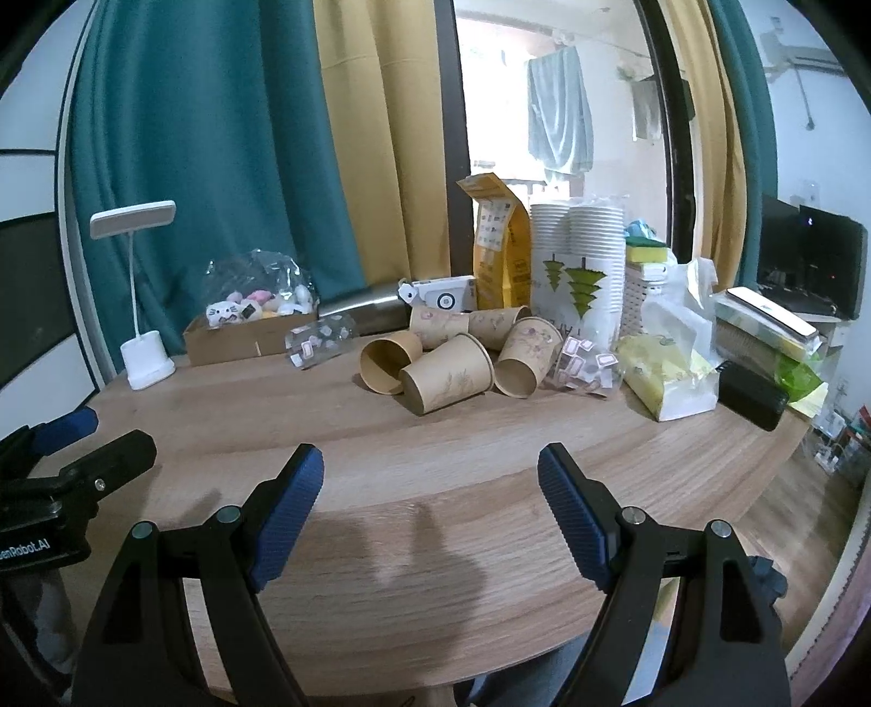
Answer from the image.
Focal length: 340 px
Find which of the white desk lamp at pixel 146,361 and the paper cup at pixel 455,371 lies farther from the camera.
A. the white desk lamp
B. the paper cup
A.
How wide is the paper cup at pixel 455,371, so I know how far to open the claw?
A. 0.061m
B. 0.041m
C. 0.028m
A.
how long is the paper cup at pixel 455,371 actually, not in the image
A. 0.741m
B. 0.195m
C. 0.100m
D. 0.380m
C.
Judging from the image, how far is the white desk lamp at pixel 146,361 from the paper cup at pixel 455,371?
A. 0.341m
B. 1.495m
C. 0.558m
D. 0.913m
C.
